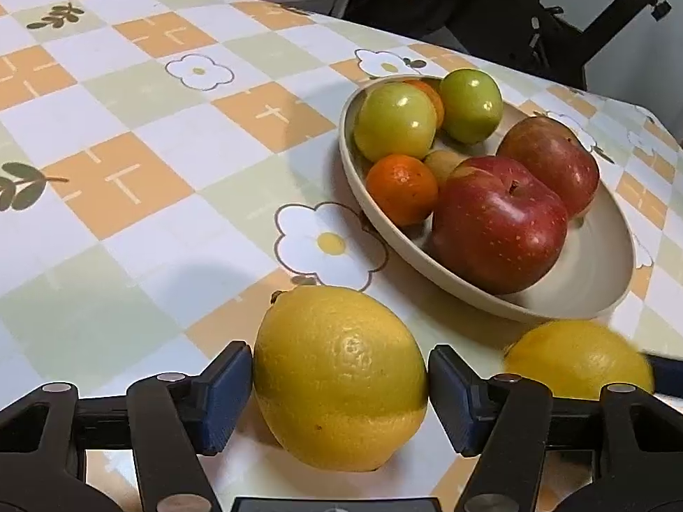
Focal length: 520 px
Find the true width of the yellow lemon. About 4.9 cm.
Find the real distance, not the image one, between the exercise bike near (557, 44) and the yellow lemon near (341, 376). About 122.7 cm.
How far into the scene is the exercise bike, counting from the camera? About 112.7 cm.
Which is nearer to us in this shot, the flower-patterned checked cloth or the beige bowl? The flower-patterned checked cloth.
